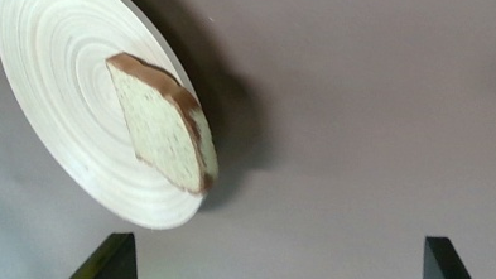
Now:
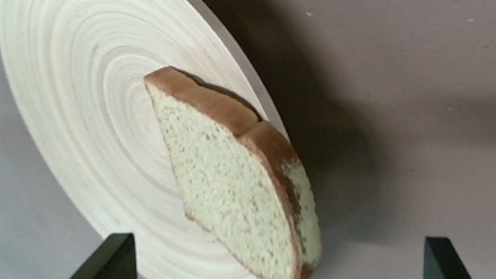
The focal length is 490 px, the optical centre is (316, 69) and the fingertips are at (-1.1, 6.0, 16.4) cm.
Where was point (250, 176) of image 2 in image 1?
[172, 120]
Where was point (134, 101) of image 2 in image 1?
[98, 77]
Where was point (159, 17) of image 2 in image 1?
[114, 18]
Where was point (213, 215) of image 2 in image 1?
[153, 151]
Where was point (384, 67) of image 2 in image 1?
[256, 52]
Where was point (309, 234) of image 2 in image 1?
[208, 154]
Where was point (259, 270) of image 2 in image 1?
[182, 184]
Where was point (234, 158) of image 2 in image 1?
[162, 109]
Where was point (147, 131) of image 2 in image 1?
[108, 99]
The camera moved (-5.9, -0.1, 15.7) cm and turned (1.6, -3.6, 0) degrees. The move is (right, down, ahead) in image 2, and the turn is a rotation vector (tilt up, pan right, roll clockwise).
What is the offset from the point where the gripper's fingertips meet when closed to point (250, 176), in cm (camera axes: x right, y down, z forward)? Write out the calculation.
Match in image 1: (172, 120)
Lens distortion: small
Corrected for the turn = (172, 120) rotated by (-1.6, 3.6, 0) degrees = (204, 133)
Disparity in x = 204 − 250 = -46 px
Pixels from centre = 204 − 316 = -112 px
Depth = (focal length × move right − pixels from centre × move ahead) ÷ disparity = (490 × (-5.9) − (-112) × 15.7) ÷ (-46) = (-2891 − (-1758.4)) ÷ (-46) = -1132.6 ÷ (-46) = 24.6 cm
Right of the camera = (x − centre x) × depth ÷ focal length = (250 − 316) × 24.6 ÷ 490 = -3.3 cm
Down from the camera = (y − centre y) × depth ÷ focal length = (176 − 69) × 24.6 ÷ 490 = 5.4 cm
From the fingertips = (right, down, depth) − fingertips = (-3.3, 5.4, 24.6) − (-1.1, 6.0, 16.4) = (-2.2, -0.6, 8.2) cm
Between the fingers? no
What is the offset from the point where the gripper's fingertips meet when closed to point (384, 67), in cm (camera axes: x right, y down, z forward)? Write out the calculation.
Match in image 1: (256, 52)
Lens distortion: small
Corrected for the turn = (256, 52) rotated by (-1.6, 3.6, 0) degrees = (287, 66)
Disparity in x = 287 − 384 = -97 px
Pixels from centre = 287 − 316 = -29 px
Depth = (focal length × move right − pixels from centre × move ahead) ÷ disparity = (490 × (-5.9) − (-29) × 15.7) ÷ (-97) = (-2891 − (-455.3)) ÷ (-97) = -2435.7 ÷ (-97) = 25.1 cm
Right of the camera = (x − centre x) × depth ÷ focal length = (384 − 316) × 25.1 ÷ 490 = 3.5 cm
Down from the camera = (y − centre y) × depth ÷ focal length = (67 − 69) × 25.1 ÷ 490 = -0.1 cm
From the fingertips = (right, down, depth) − fingertips = (3.5, -0.1, 25.1) − (-1.1, 6.0, 16.4) = (4.6, -6.1, 8.7) cm
Between the fingers? no
